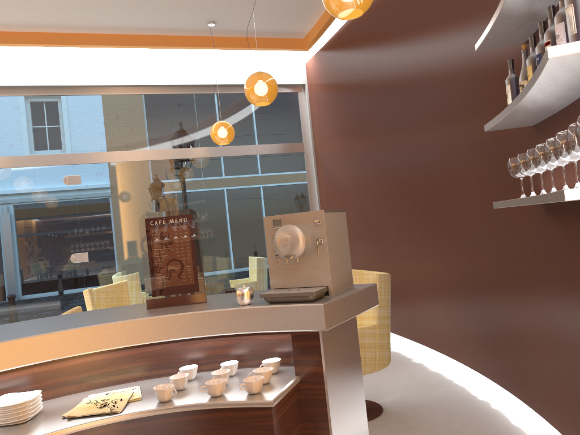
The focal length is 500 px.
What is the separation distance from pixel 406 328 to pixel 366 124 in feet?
7.63

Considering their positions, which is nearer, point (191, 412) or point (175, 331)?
point (191, 412)

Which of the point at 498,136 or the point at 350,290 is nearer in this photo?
the point at 350,290

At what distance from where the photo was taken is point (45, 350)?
179cm

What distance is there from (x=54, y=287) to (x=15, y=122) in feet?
6.93

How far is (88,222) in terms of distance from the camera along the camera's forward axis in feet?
21.2

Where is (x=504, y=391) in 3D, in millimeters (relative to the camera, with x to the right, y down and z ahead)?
(1611, 1301, 3765)

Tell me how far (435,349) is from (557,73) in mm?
3559

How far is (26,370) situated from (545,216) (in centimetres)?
254

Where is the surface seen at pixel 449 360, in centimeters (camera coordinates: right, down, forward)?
(149, 134, 469)

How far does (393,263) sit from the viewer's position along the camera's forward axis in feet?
17.9

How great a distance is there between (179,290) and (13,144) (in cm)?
517

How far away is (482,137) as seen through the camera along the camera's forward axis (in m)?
3.47

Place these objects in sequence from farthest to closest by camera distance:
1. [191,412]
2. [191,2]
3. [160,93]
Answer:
1. [160,93]
2. [191,2]
3. [191,412]

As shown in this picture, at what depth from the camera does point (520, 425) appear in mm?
3159

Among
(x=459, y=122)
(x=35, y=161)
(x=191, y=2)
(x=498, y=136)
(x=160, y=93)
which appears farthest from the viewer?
(x=160, y=93)

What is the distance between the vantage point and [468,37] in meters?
3.54

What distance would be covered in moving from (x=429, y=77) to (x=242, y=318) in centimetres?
319

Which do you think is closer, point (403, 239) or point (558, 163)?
point (558, 163)

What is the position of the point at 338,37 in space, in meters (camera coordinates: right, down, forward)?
(0.61, -2.27, 6.31)

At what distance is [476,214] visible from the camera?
3711mm

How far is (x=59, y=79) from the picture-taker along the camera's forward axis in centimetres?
637
